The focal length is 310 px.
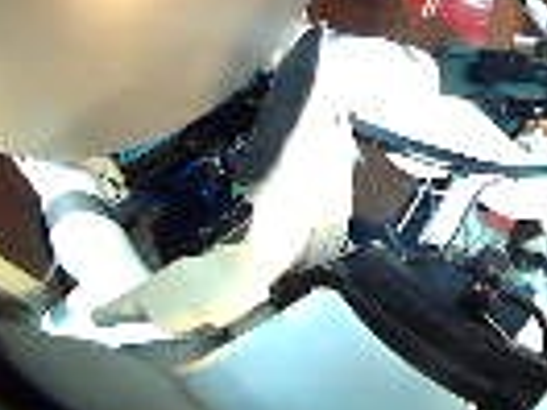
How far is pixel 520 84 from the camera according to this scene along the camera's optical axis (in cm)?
199.2

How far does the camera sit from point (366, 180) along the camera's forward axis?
8.651ft

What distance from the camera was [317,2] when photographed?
1407mm

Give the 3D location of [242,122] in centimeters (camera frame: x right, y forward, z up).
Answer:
(-5.7, 62.4, 14.6)

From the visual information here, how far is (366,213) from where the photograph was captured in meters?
2.911

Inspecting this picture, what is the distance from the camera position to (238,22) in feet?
1.428

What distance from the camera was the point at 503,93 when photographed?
2087mm

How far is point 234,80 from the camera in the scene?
49.4 cm

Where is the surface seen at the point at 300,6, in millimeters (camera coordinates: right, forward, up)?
(33, 480, 321)

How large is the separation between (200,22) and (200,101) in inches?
4.60

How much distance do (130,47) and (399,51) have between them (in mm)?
379

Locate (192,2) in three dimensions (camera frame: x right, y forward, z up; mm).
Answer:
(-122, 380, 240)

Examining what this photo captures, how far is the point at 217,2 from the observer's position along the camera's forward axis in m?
0.398

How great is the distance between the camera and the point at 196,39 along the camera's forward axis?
419 mm
